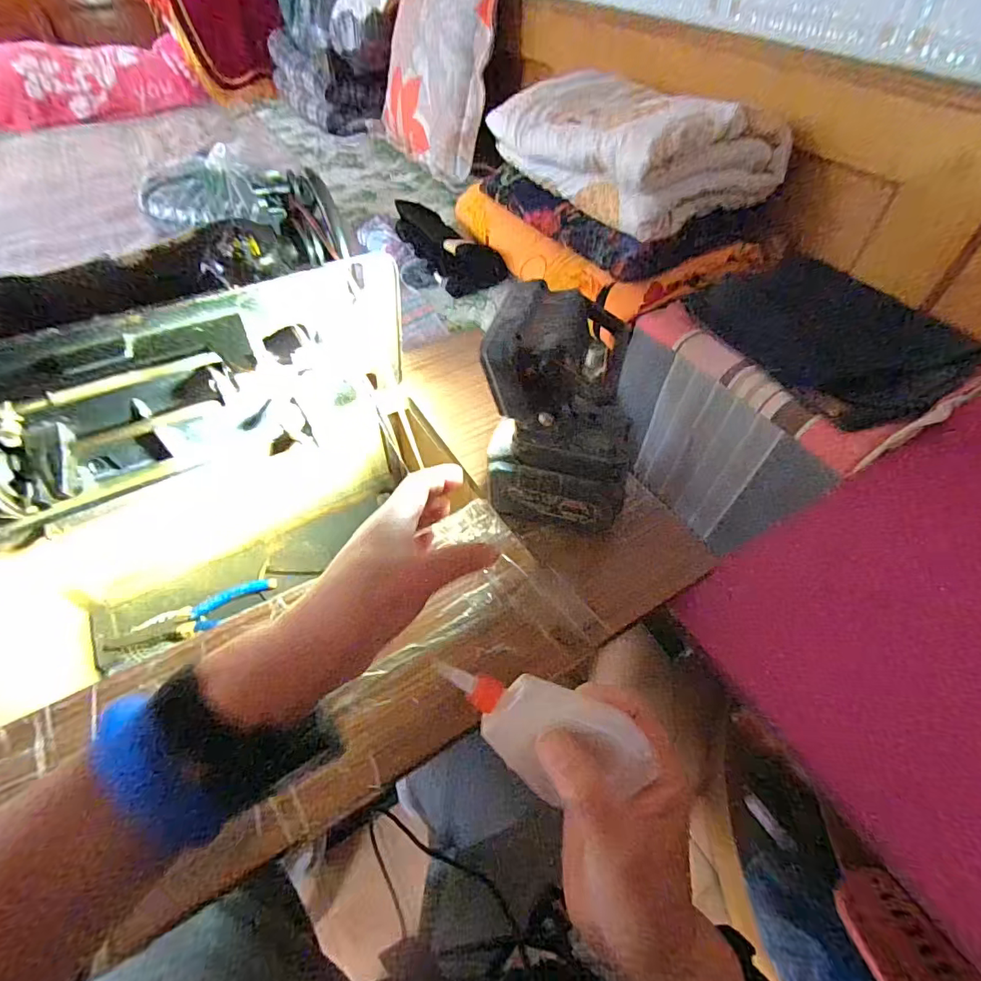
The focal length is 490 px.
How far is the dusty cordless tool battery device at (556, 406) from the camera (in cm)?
39.3
